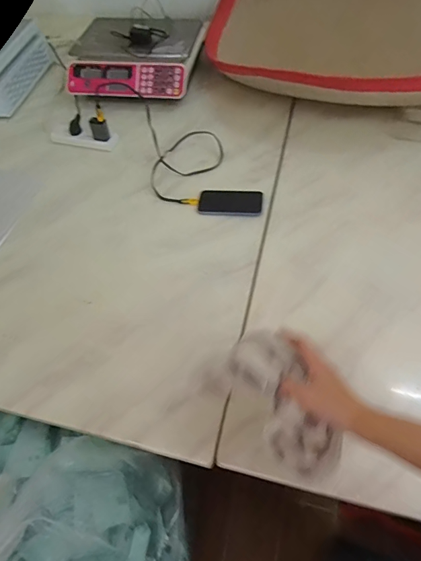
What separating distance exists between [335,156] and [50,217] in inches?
27.50

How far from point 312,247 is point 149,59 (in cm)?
69.2

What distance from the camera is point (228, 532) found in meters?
1.174

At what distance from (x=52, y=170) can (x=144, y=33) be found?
0.465m

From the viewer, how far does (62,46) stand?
1.251 meters

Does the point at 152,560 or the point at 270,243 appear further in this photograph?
the point at 270,243

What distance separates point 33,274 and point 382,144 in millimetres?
877

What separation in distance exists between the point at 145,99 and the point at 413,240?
0.764 metres

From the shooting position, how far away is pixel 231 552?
3.767ft

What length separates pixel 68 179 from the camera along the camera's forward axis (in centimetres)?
96.1

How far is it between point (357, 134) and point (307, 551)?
4.060 ft

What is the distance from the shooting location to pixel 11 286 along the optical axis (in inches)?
31.03

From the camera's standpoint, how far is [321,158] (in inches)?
35.66

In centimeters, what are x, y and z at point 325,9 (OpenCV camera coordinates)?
(38.4, -90.8, 127.0)

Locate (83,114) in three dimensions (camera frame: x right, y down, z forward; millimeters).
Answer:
(-330, -431, 981)

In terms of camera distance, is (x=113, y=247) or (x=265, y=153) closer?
(x=113, y=247)

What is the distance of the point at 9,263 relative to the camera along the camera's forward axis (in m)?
0.827

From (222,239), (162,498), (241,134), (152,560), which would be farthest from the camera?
(241,134)

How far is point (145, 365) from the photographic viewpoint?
665mm

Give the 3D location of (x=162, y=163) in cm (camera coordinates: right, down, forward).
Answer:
(-11.7, -28.5, 91.9)

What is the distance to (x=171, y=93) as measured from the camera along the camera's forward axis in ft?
3.387

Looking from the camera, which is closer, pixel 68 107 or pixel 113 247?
pixel 113 247

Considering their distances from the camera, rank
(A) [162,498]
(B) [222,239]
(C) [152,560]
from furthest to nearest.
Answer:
(B) [222,239] > (A) [162,498] > (C) [152,560]
